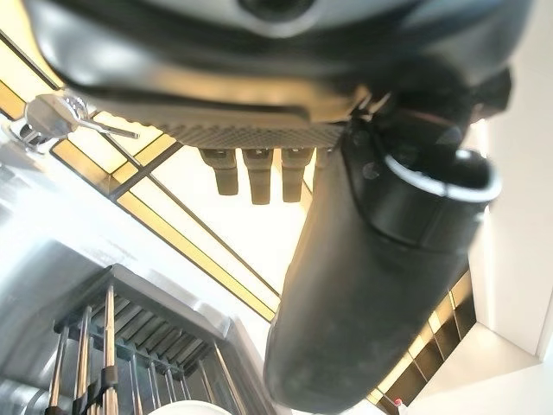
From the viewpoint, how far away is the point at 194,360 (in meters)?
0.426

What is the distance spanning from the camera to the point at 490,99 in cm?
5.0

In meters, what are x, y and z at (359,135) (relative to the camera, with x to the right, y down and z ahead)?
(0.014, -0.017, 0.052)

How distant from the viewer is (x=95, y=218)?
0.342 metres

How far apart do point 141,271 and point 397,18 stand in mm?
425

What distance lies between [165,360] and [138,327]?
0.230 feet

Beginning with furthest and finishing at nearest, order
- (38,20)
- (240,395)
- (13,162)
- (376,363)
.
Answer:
(240,395), (13,162), (376,363), (38,20)

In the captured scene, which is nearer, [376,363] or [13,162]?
[376,363]

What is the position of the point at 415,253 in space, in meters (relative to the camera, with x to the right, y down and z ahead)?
(0.025, 0.007, 0.053)

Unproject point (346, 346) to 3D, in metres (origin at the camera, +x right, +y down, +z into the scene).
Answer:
(0.015, 0.032, 0.069)

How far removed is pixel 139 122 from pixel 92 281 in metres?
0.379

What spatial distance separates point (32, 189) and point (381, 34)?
1.307 feet

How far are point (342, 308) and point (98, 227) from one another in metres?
0.384

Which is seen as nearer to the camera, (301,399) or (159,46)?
(159,46)

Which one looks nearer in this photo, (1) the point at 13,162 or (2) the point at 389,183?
(2) the point at 389,183

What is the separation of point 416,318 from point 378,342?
0.039 feet

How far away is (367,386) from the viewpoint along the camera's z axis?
0.249 feet

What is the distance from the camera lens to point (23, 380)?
33.3cm

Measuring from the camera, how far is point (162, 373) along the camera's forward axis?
15.08 inches

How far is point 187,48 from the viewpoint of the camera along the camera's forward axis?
42 mm

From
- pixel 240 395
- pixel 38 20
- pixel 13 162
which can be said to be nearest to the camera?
pixel 38 20

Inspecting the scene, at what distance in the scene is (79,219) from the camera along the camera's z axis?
0.331m

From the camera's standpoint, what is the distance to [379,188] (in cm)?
5.0
